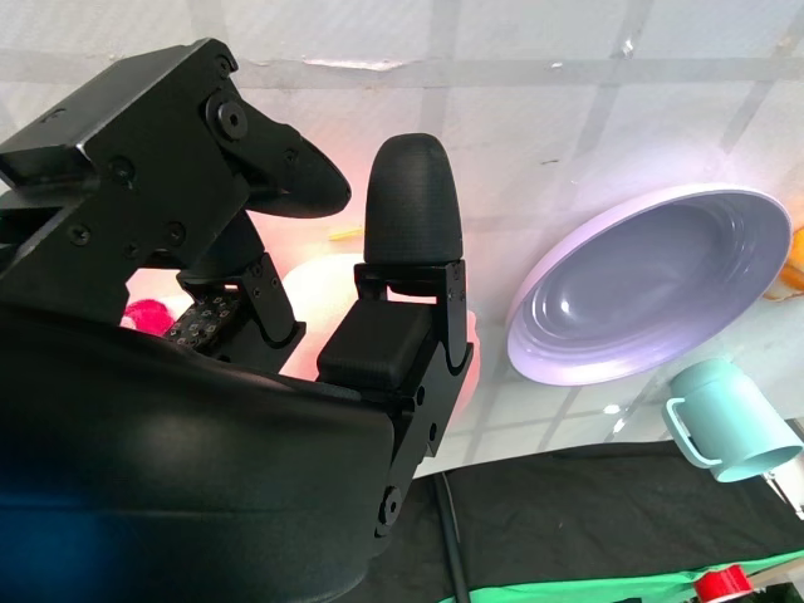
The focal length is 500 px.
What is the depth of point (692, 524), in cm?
90.3
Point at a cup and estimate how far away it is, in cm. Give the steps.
Pixel: (735, 429)
Edges: (686, 456), (762, 394)
Size in pixels = √((762 − 686)² + (456 − 394)²) = 98 px
Physical size ≈ 9.1 cm
Depth = focal length × physical size / size in pixels = 500 × 9.1 / 98 = 46.4 cm
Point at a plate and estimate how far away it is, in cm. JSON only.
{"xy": [653, 289], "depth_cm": 37.6}
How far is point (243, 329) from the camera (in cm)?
11.9
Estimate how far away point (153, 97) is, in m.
0.074
